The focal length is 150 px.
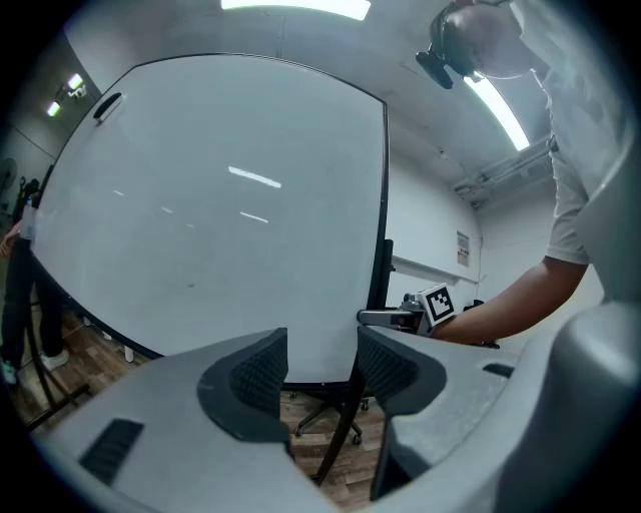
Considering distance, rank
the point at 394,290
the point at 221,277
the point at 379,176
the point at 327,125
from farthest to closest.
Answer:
the point at 394,290, the point at 379,176, the point at 327,125, the point at 221,277

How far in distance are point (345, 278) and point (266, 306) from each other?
0.140 meters

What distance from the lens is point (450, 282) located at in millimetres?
2093

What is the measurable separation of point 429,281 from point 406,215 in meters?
1.024

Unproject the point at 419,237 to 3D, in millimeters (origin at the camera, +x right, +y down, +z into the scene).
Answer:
(1316, -256, 1896)

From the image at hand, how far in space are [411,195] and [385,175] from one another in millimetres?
2109

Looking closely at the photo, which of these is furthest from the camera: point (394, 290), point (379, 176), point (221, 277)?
point (394, 290)

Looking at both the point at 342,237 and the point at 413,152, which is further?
the point at 413,152

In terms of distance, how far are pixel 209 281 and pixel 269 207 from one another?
0.127m

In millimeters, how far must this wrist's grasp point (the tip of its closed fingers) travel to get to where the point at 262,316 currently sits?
119

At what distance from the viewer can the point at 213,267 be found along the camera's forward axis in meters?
0.171

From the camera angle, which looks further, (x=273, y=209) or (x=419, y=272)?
(x=419, y=272)

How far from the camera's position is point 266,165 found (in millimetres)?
195

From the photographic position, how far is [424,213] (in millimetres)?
1972

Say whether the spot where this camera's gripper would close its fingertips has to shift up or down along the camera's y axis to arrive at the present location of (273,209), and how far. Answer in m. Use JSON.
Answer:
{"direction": "up", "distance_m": 0.117}

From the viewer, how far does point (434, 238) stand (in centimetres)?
197.5

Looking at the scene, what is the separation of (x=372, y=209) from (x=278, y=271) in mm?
217

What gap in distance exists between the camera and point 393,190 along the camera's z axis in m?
1.868

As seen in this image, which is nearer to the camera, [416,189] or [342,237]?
[342,237]

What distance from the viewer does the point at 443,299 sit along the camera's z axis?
23.5 cm

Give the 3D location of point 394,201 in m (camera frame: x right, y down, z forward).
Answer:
(0.929, -0.728, 1.849)

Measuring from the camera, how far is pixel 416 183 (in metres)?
2.009

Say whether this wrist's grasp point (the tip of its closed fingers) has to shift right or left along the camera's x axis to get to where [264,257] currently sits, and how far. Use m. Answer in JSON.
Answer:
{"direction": "left", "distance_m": 0.086}

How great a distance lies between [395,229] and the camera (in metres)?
1.803

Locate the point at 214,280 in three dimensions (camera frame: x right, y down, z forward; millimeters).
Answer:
(-143, 31, 171)

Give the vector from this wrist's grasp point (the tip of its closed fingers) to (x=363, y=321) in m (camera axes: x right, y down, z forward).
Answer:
(0.062, 0.065, 0.148)

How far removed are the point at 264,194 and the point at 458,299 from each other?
3223 millimetres
